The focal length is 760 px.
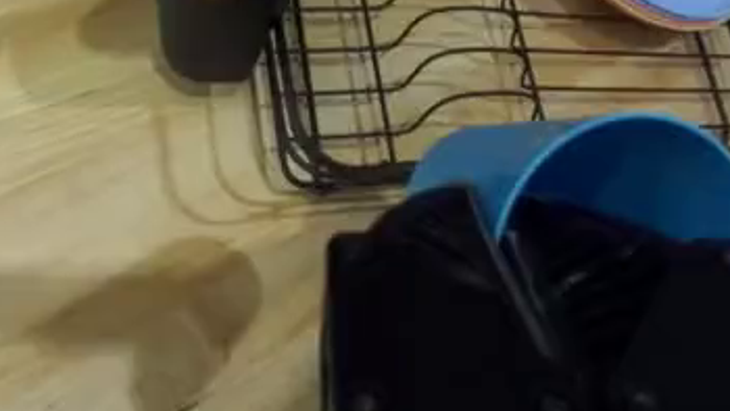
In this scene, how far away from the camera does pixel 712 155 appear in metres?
0.214

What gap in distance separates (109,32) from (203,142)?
0.083 m

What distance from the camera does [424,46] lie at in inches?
19.42

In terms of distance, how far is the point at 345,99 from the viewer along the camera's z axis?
1.507ft

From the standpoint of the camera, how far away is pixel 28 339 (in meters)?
0.358

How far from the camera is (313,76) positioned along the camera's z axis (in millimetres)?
455

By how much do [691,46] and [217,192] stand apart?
1.268ft

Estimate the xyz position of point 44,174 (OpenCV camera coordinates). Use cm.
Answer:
(-16.5, -1.6, 38.2)

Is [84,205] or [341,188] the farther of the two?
[341,188]

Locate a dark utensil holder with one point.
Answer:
(211, 32)

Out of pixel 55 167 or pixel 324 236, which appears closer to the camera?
pixel 55 167

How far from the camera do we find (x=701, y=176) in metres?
0.219

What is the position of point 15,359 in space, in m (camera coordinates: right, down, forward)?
(-0.165, 0.073, 0.354)

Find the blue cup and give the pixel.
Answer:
(597,178)

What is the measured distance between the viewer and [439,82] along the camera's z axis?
0.490m

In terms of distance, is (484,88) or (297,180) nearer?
(297,180)

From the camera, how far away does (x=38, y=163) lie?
381 mm

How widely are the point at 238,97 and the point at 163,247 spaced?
3.91 inches

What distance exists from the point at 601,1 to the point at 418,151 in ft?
0.674
